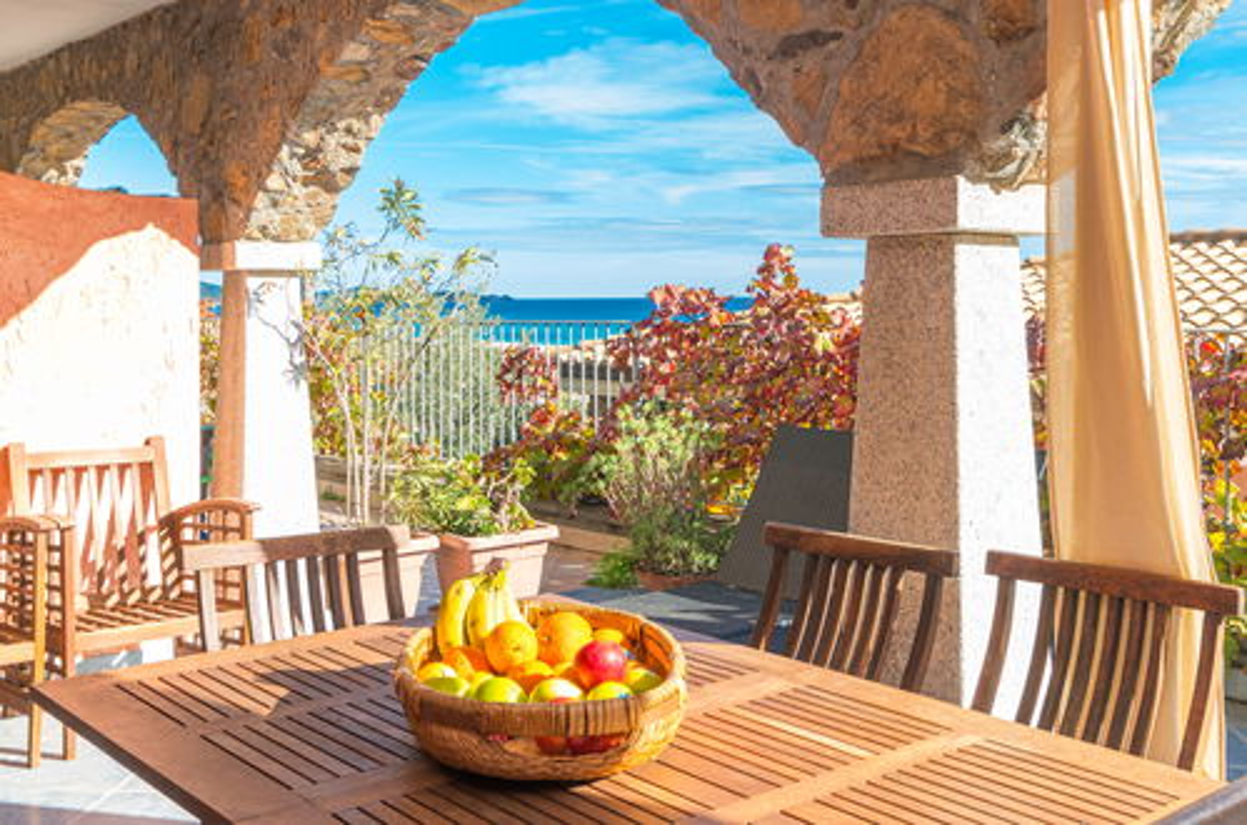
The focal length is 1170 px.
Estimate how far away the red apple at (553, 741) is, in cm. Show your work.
Endpoints: (554, 698), (553, 755)
Real span ≈ 7.0 cm
Span in the image = sqrt((554 - 553)^2 + (755 - 698)^2) = 57 px
Depth = focal length * real span / span in the image = 1170 * 7.0 / 57 = 143.7 cm
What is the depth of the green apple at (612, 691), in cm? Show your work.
Endpoints: (586, 694), (631, 690)
Real span ≈ 5.9 cm
Span in the image = sqrt((631 - 586)^2 + (694 - 690)^2) = 45 px
Depth = focal length * real span / span in the image = 1170 * 5.9 / 45 = 153.4 cm
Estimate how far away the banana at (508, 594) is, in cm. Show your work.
Endpoints: (502, 562), (516, 621)
Real span ≈ 9.3 cm
Span in the image = sqrt((516 - 502)^2 + (621 - 562)^2) = 61 px
Depth = focal length * real span / span in the image = 1170 * 9.3 / 61 = 178.4 cm
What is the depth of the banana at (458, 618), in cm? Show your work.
Endpoints: (464, 578), (448, 652)
Real span ≈ 11.3 cm
Span in the image = sqrt((464 - 448)^2 + (652 - 578)^2) = 76 px
Depth = focal length * real span / span in the image = 1170 * 11.3 / 76 = 174.0 cm
